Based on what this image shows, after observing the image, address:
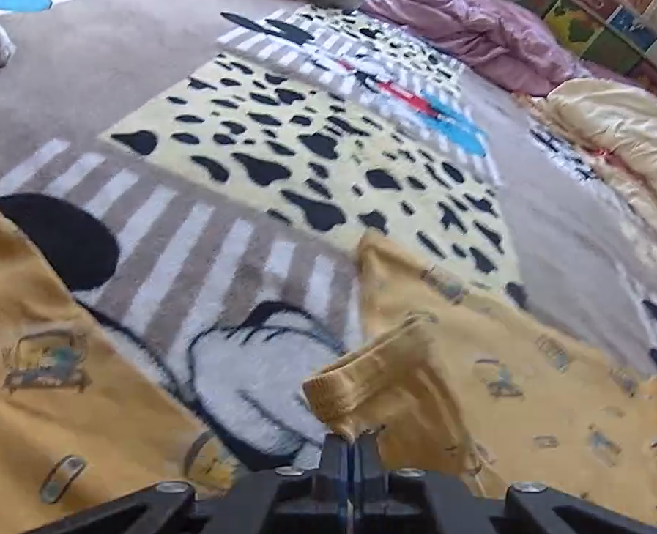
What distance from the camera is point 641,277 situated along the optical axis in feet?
1.918

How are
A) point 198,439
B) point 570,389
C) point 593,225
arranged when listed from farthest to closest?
point 593,225, point 570,389, point 198,439

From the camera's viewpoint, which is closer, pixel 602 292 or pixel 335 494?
pixel 335 494

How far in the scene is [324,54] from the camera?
0.660m

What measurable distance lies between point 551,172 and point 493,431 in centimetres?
58.7

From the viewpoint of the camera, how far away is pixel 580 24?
1.429 meters

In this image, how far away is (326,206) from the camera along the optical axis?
34.2cm

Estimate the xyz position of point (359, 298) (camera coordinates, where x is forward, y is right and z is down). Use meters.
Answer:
(0.286, 0.016, 0.016)

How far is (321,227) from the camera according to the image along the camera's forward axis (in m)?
0.323

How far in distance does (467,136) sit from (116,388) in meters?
0.561

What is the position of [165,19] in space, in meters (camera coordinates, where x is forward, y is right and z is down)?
(0.519, -0.173, -0.264)

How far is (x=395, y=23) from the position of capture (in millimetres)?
1093

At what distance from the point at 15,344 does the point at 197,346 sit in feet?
0.241

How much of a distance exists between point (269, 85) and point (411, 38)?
669mm

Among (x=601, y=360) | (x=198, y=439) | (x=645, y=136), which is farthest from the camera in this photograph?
(x=645, y=136)

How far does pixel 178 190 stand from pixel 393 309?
0.134 metres

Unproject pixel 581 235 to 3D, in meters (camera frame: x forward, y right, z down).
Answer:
(0.575, 0.287, -0.041)

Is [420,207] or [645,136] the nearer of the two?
[420,207]

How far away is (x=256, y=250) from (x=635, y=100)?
1042 mm

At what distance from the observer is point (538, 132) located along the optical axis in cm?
94.3

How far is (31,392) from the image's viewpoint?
0.158 metres

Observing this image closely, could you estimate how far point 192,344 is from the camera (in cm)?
21.3

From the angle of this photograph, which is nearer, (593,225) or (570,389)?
(570,389)
